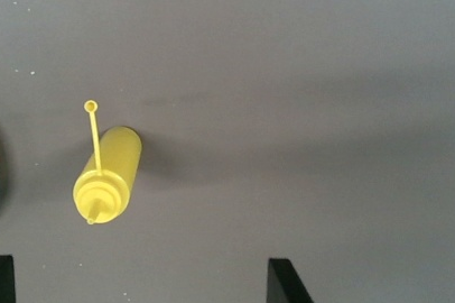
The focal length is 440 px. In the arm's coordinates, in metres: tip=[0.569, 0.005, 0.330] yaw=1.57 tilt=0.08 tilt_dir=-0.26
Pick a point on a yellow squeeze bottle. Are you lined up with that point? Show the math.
Yellow squeeze bottle: pixel (107, 178)
Going straight down, the gripper lands at: (167, 105)
Error right in the picture: about -0.047 m
Error up in the picture: about -0.034 m
Picture right, in the arm's axes = (cos(yaw), sin(yaw)) = (cos(1.57), sin(1.57)) = (0.001, 1.000)
Picture up, in the arm's axes = (-sin(yaw), cos(yaw)) = (-1.000, 0.001)
Move = error right * picture right + error up * picture up = -0.047 * (0.001, 1.000) + (-0.034) * (-1.000, 0.001) = (0.034, -0.047) m
New position = tip + move = (0.569, 0.005) + (0.034, -0.047) = (0.603, -0.042) m
Distance to move = sqrt(0.034^2 + (-0.047)^2) = 0.058 m
Lined up (within 0.02 m)? 0.058 >= 0.02, so no
